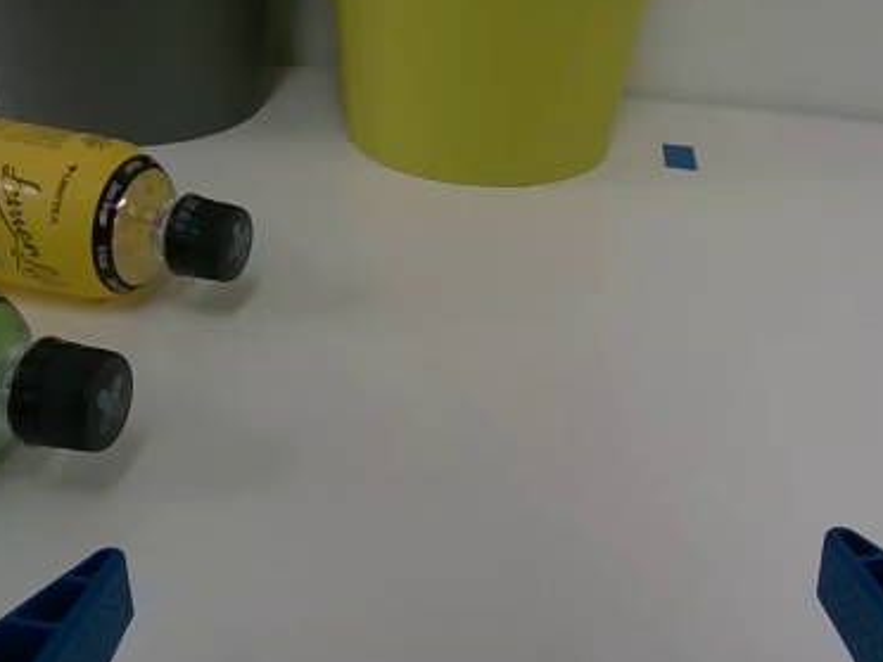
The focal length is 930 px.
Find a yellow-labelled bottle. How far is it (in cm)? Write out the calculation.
Position in the image: (3, 202)
Opposite edges: (61, 293), (87, 136)
Apparent size = √((87 - 61)² + (293 - 136)²) = 159 px
Actual size ≈ 6.1 cm
Depth = focal length · actual size / apparent size = 930 · 6.1 / 159 = 35.7 cm
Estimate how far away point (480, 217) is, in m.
0.47
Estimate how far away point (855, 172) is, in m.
0.56
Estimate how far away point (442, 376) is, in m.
0.35
